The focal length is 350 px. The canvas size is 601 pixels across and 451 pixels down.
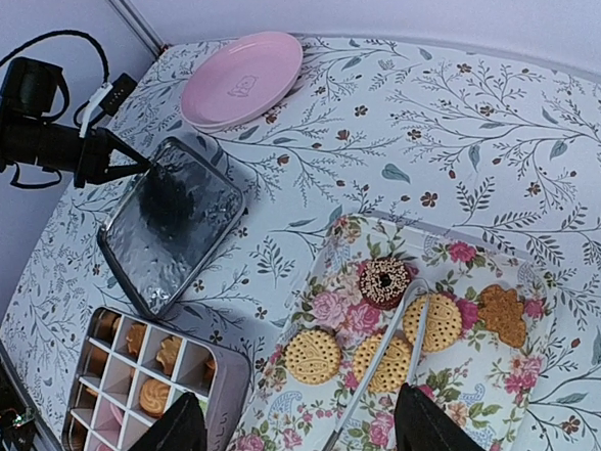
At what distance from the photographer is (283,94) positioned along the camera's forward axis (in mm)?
425

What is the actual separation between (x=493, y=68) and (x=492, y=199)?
0.189m

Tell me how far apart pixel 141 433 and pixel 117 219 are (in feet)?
0.979

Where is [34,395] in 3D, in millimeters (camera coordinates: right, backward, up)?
(-410, -382, -260)

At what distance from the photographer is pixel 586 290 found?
8.92 inches

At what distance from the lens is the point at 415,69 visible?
39.2 centimetres

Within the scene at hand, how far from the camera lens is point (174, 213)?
415mm

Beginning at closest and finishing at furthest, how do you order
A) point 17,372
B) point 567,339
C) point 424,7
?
point 567,339 < point 424,7 < point 17,372

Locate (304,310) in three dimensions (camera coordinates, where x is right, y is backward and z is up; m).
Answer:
(0.003, -0.303, -0.075)

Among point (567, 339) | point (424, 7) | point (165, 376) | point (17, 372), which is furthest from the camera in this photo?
point (17, 372)

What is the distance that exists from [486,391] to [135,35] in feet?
2.862

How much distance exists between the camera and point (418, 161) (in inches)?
13.27

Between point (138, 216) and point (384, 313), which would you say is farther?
point (138, 216)

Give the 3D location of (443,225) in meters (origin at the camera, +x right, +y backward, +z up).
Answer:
(0.130, -0.301, 0.000)

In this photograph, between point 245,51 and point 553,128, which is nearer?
point 553,128

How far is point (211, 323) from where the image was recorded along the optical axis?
13.31 inches

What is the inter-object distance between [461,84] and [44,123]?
50.1 centimetres

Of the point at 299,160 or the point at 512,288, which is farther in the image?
the point at 299,160

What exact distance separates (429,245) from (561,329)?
14.0cm

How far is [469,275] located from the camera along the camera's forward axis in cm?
26.9

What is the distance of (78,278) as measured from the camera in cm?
44.3

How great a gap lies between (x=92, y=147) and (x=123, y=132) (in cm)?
23.6

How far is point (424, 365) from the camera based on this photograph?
0.252 meters
